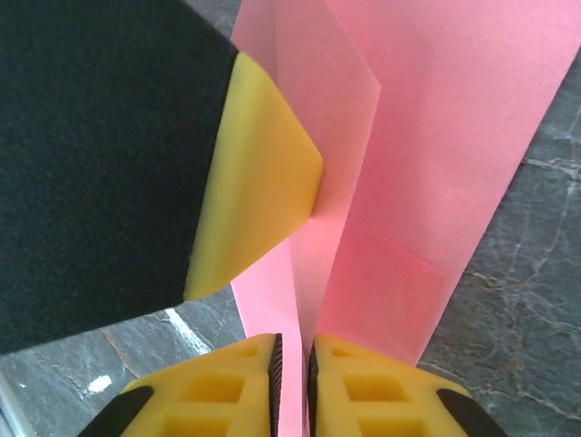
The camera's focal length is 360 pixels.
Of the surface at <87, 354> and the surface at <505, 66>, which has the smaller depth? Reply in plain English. Comparing how far the surface at <87, 354> and the surface at <505, 66> are from the camera, the nearer is the surface at <505, 66>.
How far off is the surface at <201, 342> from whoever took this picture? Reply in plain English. In this image, the depth of the surface at <201, 342> is roughly 13.8 centimeters.
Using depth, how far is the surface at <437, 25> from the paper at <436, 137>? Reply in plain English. The actual distance between the surface at <437, 25> and the paper at <436, 137> is close to 2.7 centimeters.
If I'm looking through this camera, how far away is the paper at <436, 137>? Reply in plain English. As far as I can tell, the paper at <436, 137> is 8.7 centimeters from the camera.
